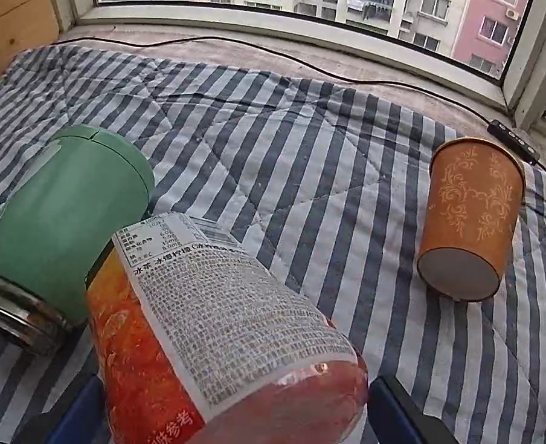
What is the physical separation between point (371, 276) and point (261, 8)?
430mm

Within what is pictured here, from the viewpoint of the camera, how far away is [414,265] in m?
0.231

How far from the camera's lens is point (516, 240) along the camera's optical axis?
0.256 meters

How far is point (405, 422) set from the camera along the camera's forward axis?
0.083m

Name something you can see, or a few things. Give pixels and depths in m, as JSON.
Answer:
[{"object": "striped quilt", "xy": [292, 140], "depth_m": 0.296}, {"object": "green flask", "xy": [64, 236], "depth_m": 0.160}, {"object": "orange cup", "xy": [471, 208], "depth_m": 0.194}]

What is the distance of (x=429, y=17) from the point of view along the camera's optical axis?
40.1 centimetres

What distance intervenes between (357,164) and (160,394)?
0.240 meters

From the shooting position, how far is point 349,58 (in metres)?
0.438

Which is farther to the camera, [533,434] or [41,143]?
[41,143]

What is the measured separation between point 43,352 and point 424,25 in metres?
0.522

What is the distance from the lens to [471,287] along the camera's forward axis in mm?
198

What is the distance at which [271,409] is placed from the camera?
8.3cm

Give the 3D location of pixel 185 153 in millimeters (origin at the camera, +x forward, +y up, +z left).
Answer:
(285, 54, 67)

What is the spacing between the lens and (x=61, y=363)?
0.173 metres

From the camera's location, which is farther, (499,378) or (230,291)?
(499,378)

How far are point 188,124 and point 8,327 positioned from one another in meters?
0.221

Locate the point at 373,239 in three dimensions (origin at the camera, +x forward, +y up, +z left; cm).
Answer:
(24.2, -1.1, -6.7)

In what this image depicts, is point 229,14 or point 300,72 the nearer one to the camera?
point 300,72
